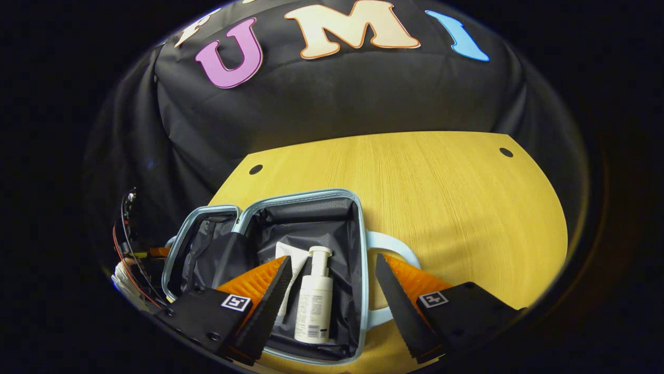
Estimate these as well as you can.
Input: How far does the spot at pixel <199, 179> lie from the point of view of this shot? A rough figure will do. Spell it out.
Output: Seven hundred thirty millimetres
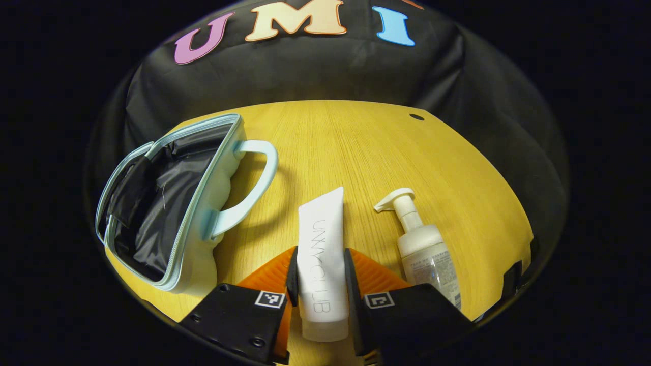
Input: How far does the spot at pixel <242, 223> lie from the point of view of this shot? A rough figure will do. Spell it out.
Output: One hundred sixty-six millimetres
